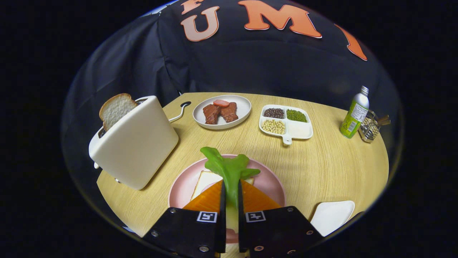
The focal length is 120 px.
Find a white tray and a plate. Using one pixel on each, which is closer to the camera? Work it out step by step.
White tray: at (298, 129), depth ≈ 28.9 cm
Plate: at (244, 104), depth ≈ 42.5 cm
Depths: 28.9 < 42.5
Answer: white tray
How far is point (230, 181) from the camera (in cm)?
13.6
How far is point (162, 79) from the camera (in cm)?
72.0
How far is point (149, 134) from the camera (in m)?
0.206
